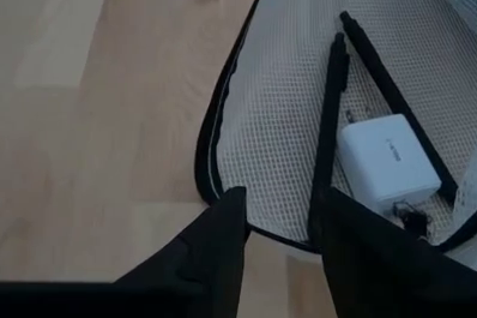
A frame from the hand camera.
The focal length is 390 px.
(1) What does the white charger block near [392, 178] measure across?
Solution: 0.044 m, roughly.
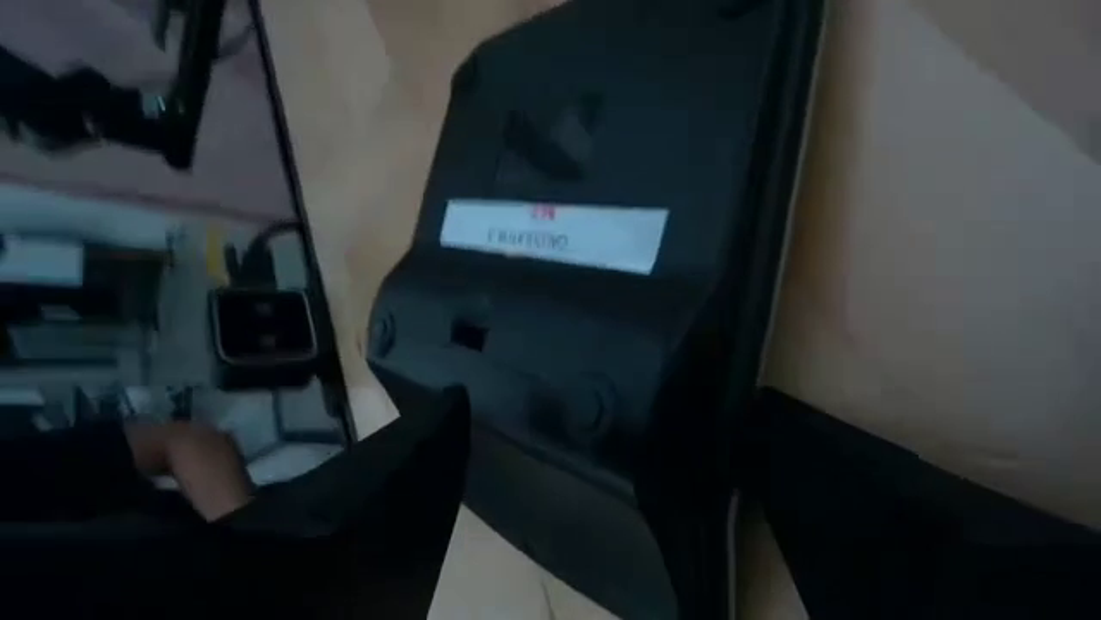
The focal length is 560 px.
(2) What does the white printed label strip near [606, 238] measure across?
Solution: 0.012 m, roughly.
